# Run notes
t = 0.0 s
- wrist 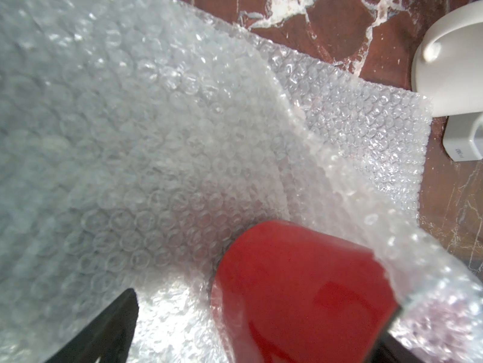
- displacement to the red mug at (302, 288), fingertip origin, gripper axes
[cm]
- Right: 2.8 cm, up: 1.7 cm, back: 1.0 cm.
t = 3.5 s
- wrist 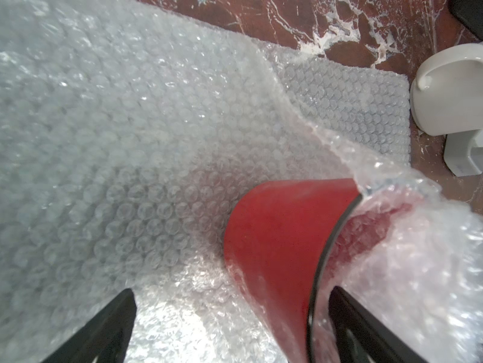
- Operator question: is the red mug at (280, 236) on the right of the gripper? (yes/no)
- Yes.
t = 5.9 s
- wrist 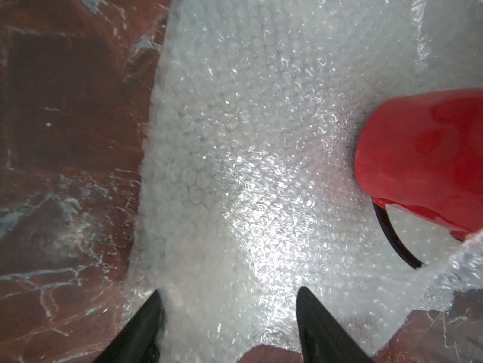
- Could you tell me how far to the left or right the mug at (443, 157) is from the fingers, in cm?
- Right: 12.0 cm.
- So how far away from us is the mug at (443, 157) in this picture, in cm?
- 11.4 cm.
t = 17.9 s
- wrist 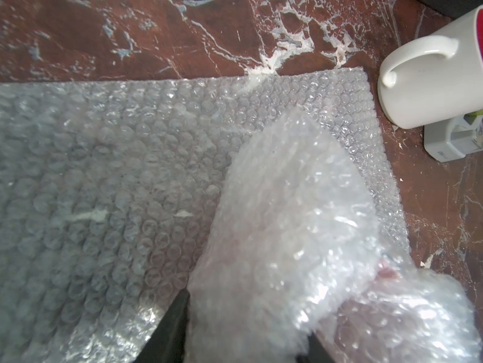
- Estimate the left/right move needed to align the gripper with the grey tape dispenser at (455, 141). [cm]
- Right: 28.2 cm.
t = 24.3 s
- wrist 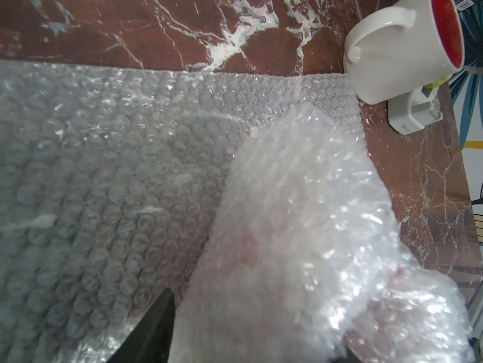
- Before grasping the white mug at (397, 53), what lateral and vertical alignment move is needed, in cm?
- Right: 16.3 cm, up: 10.2 cm.
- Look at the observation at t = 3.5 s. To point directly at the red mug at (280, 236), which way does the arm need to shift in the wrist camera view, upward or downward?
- Up.
